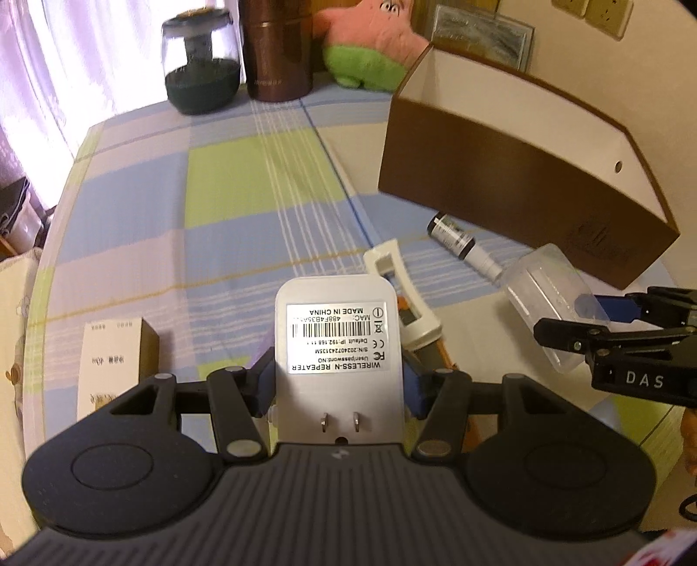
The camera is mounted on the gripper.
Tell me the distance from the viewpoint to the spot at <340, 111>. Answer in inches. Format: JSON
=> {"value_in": 17}
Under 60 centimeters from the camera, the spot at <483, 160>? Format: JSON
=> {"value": true}
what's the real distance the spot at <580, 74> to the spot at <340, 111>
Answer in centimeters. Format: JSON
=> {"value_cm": 45}
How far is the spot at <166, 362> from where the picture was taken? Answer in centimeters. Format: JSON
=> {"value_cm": 23}
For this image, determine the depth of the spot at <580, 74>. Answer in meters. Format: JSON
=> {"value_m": 0.37}
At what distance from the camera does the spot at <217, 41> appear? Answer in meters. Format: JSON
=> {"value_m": 0.37}
